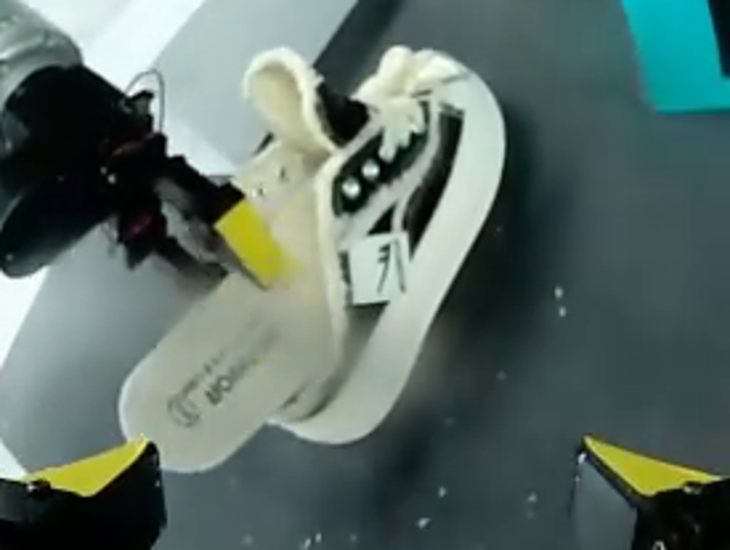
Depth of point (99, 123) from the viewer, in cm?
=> about 26.2 cm
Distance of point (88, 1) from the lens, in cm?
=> about 148.0 cm
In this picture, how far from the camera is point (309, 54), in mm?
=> about 564 mm
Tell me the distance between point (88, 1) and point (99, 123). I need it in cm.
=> about 163.1 cm
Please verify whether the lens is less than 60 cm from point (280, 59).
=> yes
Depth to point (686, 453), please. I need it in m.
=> about 0.202 m
